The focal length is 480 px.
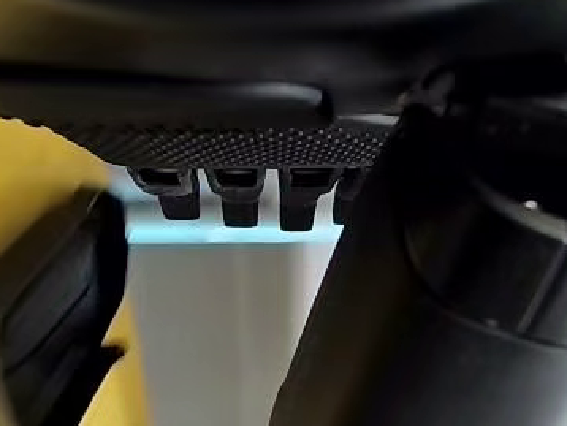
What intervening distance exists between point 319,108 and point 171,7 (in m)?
0.02

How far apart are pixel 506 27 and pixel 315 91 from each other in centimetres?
2.2

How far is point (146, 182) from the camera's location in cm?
12.9

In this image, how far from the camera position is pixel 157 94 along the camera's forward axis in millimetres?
62

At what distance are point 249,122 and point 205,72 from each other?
12mm

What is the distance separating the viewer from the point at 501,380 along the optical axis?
55mm

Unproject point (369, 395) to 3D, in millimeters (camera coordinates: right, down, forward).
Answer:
(11, 24, 60)

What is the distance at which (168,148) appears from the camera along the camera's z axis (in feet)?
0.29

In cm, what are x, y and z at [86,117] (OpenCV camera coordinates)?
(-2.7, -1.3, 6.7)

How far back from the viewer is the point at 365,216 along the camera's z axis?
6.4 cm

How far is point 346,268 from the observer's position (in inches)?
2.55

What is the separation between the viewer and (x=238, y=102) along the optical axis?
64mm

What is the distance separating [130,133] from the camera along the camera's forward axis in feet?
0.25

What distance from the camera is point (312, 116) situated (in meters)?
0.07

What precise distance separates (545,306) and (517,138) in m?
0.02

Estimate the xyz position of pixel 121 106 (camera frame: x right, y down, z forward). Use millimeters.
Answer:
(-21, -14, 64)

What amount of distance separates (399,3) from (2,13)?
4.1cm
